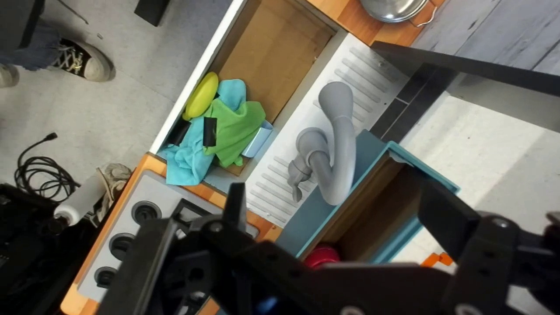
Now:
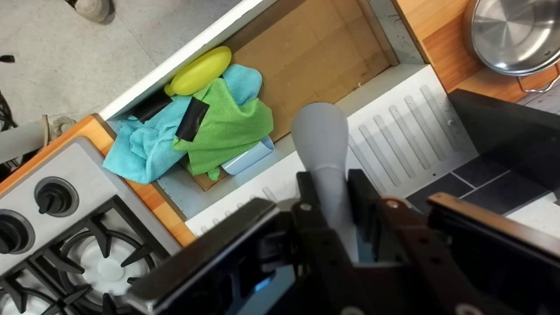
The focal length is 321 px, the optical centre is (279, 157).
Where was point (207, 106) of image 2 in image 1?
[215, 119]
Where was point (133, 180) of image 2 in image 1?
[189, 185]
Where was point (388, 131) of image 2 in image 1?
hidden
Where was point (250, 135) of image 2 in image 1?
[251, 126]
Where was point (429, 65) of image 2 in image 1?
[349, 33]
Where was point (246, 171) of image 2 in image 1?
[260, 151]
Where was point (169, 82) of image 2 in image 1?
[184, 111]
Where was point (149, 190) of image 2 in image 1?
[201, 188]
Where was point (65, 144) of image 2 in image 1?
[138, 178]
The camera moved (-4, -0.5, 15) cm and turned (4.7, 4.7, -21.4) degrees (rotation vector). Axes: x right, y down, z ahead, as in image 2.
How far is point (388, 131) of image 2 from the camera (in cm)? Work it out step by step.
Match in image 1: hidden, so can't triangulate
Depth ≈ 35.1 cm
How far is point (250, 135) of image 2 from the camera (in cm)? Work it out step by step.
Match in image 1: (251, 126)
Lens distortion: small
With the camera's turn undone = (251, 126) rotated by (-4.7, -4.7, 21.4) degrees = (234, 139)
Disparity in x = 234 − 250 = -16 px
Pixels from centre = 234 − 279 = -45 px
Depth = (focal length × move right − pixels from centre × move ahead) ÷ disparity = (321 × (-4) − (-45) × 15) ÷ (-16) = (-1284 − (-675)) ÷ (-16) = -609 ÷ (-16) = 38.1 cm
